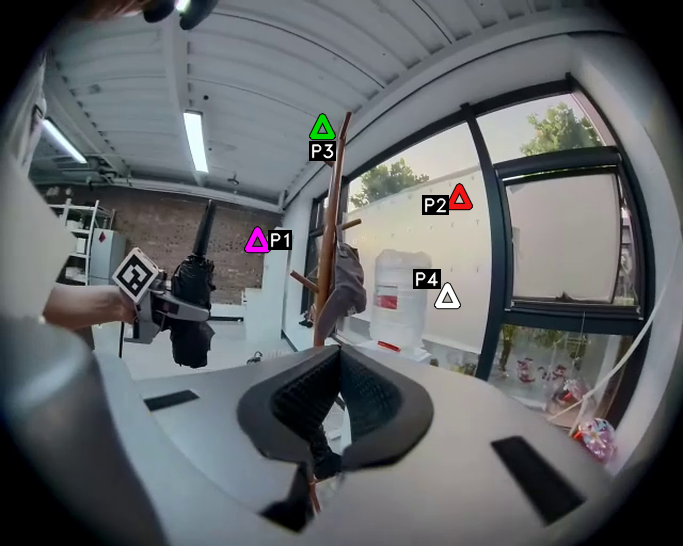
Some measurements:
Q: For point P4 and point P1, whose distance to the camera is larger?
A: Point P1.
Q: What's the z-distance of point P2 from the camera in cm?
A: About 94 cm.
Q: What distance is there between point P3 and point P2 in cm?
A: About 169 cm.
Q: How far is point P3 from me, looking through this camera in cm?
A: About 153 cm.
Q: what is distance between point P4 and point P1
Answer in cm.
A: About 352 cm.
